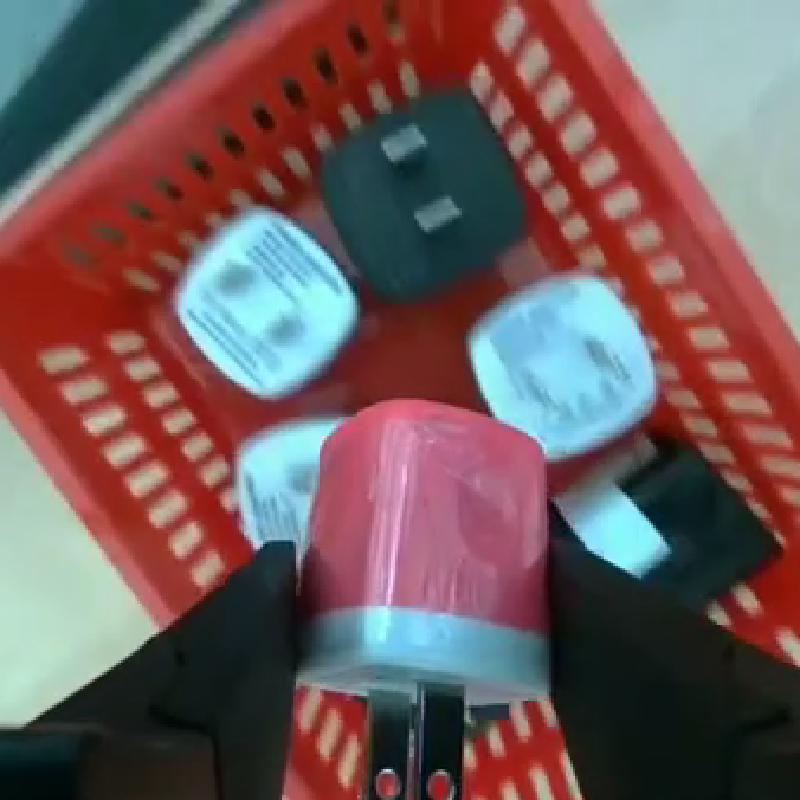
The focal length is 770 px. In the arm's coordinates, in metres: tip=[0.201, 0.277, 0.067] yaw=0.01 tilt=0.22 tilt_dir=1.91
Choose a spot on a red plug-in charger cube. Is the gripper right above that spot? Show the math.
Red plug-in charger cube: at (424, 531)
Spot straight below the gripper: (415, 568)
Error right in the image ~ 0.001 m
Error up in the image ~ 0.011 m
Image right, in the arm's axes = (cos(yaw), sin(yaw)) = (cos(0.01), sin(0.01)) = (1.000, 0.010)
Image up, in the arm's axes = (-sin(yaw), cos(yaw)) = (-0.010, 1.000)
Move = error right * image right + error up * image up = 0.001 * (1.000, 0.010) + 0.011 * (-0.010, 1.000) = (0.001, 0.011) m
Goal = tip + move = (0.201, 0.277) + (0.001, 0.011) = (0.202, 0.288) m
Distance to move = sqrt(0.001**2 + 0.011**2) = 0.011 m
Lined up (within 0.02 m)? 0.011 < 0.02, so yes
